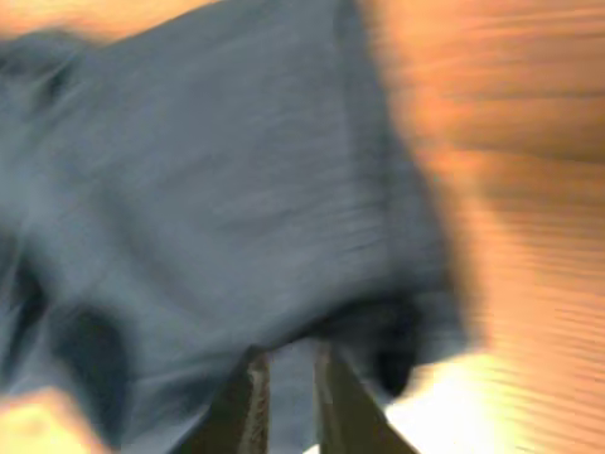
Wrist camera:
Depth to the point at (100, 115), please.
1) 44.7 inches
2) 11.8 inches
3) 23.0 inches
2)
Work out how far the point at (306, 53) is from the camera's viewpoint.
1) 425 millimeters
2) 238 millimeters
2)
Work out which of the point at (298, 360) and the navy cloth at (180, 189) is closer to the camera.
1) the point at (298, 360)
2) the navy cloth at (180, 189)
1)
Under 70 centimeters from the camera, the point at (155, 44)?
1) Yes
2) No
1)
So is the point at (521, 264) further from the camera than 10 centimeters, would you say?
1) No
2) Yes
2)
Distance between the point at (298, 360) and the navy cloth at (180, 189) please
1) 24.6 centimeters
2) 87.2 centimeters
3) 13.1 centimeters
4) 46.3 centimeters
3)
